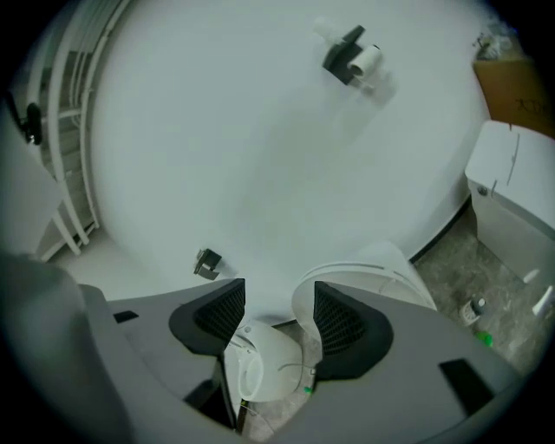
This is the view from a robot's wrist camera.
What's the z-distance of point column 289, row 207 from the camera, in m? About 0.521 m.
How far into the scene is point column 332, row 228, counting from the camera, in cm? About 54.8 cm.
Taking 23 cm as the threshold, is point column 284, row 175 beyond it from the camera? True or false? True.
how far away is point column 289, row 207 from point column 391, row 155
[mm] About 445 mm.
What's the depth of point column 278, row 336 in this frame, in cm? About 83.3 cm.
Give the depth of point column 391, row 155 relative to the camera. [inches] About 14.4 in.
